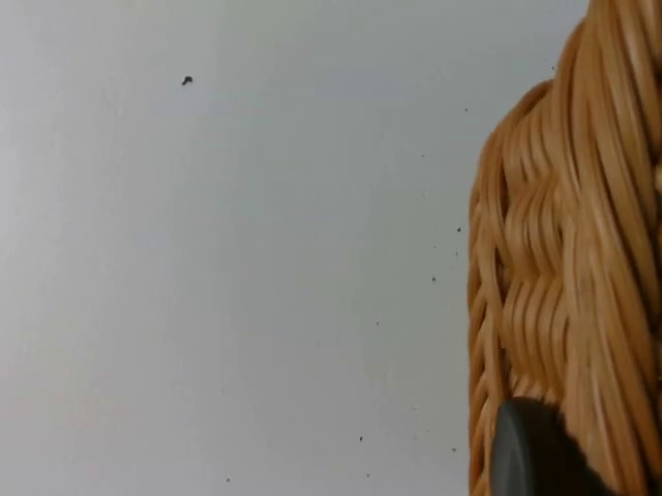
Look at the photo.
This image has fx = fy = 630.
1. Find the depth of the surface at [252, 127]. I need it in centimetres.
24.7 cm
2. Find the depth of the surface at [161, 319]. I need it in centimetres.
24.3 cm
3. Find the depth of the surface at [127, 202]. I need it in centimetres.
24.3 cm
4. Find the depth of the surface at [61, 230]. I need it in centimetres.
24.1 cm
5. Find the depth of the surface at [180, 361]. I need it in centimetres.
24.3 cm
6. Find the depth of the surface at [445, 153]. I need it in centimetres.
24.8 cm
